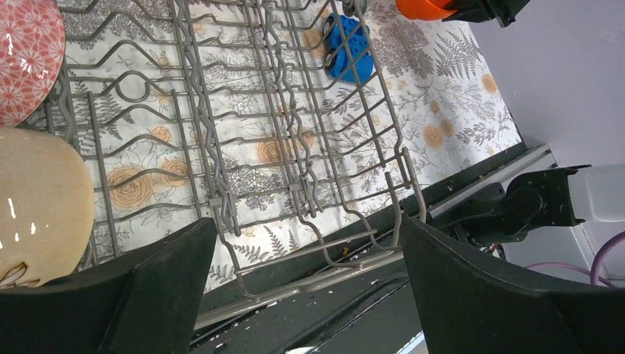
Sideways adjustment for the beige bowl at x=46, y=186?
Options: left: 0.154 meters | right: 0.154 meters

left: 0.154 meters

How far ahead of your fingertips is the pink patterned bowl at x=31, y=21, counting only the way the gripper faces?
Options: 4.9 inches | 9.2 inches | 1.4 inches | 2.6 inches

4.9 inches

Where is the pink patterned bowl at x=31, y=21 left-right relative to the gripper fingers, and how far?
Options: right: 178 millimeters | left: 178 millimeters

left: 178 millimeters

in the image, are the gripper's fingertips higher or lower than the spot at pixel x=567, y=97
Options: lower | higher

lower

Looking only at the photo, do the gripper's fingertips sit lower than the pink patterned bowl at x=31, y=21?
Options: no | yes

yes

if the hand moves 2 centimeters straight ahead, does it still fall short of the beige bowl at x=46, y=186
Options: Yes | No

Yes

